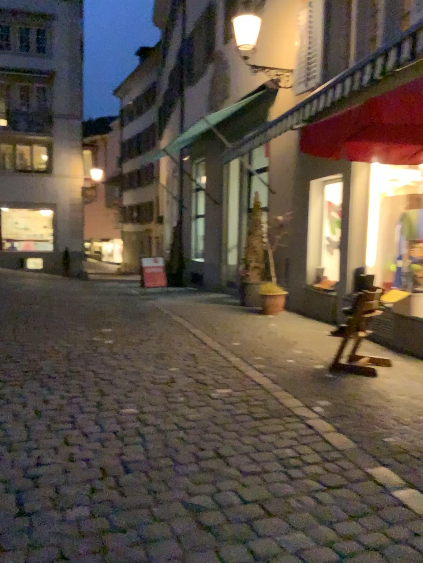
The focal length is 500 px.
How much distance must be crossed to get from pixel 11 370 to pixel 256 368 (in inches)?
88.6

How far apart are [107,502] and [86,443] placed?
0.71 metres

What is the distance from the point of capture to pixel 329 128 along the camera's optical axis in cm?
289

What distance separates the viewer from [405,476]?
270cm

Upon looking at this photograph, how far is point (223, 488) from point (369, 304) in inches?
106

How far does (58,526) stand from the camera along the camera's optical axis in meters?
2.22

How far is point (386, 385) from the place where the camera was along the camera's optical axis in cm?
424

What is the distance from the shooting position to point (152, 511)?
233cm

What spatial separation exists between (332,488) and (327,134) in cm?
194

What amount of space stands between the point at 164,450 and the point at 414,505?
1382 millimetres

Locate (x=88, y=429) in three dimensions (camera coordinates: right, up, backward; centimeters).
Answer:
(-79, -96, -328)

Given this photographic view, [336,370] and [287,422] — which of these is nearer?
[287,422]

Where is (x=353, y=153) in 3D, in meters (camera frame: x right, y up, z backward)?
(1.06, 0.95, -3.76)

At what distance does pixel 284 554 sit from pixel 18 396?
8.33 ft

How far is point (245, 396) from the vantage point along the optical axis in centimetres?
405

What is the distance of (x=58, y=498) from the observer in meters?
2.44

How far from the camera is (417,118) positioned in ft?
7.57

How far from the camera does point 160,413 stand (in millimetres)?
3638

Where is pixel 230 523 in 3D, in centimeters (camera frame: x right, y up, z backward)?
(9, -108, -225)
